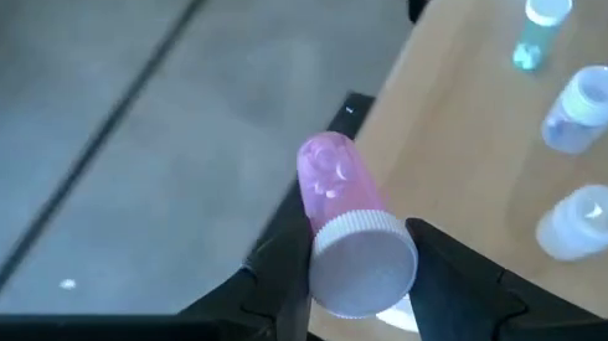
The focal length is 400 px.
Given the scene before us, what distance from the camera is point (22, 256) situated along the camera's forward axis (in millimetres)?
1551

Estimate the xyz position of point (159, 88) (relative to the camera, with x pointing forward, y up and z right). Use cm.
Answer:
(165.2, 33.0, -58.0)

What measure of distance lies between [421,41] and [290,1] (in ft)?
4.692

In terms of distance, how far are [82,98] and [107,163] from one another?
1.184ft

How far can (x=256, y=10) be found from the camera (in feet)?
5.447

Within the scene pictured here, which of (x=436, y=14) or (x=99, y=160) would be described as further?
(x=99, y=160)

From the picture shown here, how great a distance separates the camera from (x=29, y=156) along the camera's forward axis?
1.713 metres

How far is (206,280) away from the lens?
1321 mm

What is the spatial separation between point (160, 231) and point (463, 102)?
4.314 feet

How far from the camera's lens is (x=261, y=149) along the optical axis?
143.0 centimetres

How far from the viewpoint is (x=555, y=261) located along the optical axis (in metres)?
0.247

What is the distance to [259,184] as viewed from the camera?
54.47 inches

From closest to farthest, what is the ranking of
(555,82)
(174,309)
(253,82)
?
(555,82)
(174,309)
(253,82)

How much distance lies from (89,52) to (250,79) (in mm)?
814

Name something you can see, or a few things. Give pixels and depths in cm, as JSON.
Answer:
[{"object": "pink bottle", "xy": [339, 220], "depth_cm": 8.9}]

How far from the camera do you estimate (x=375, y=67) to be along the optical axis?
1414 mm

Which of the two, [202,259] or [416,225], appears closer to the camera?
[416,225]

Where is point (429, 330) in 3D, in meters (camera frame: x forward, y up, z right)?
(0.085, -0.034, 0.027)
